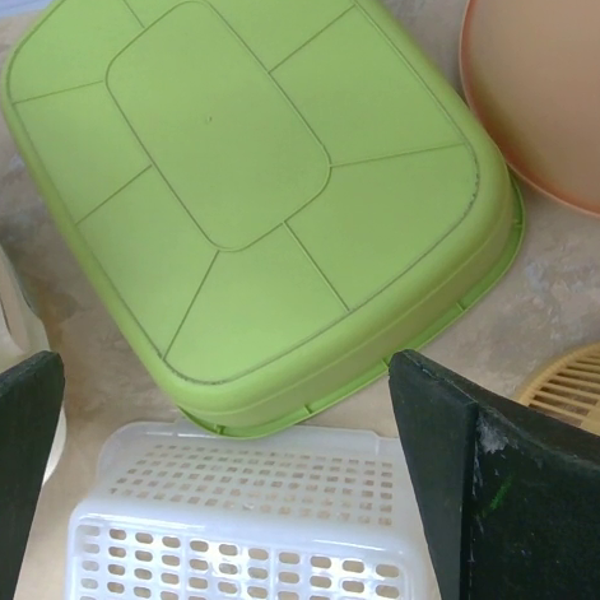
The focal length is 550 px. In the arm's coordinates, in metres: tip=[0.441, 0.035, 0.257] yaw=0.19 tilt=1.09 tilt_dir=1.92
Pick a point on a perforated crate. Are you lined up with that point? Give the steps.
Perforated crate: pixel (278, 516)
Spot straight below the gripper: (315, 378)
Error right in the picture ≈ -0.019 m
Error up in the picture ≈ -0.072 m
Picture right, in the arm's axes = (cos(yaw), sin(yaw)) = (cos(0.19), sin(0.19)) = (0.982, 0.189)
Picture up, in the arm's axes = (-sin(yaw), cos(yaw)) = (-0.189, 0.982)
Move = error right × picture right + error up × picture up = -0.019 × (0.982, 0.189) + (-0.072) × (-0.189, 0.982) = (-0.005, -0.074) m
Target = tip + move = (0.441, 0.035) + (-0.005, -0.074) = (0.436, -0.039) m
Distance to move = √((-0.005)² + (-0.074)²) = 0.074 m
Lined up (within 0.02 m)? 0.074 ≥ 0.02, so no
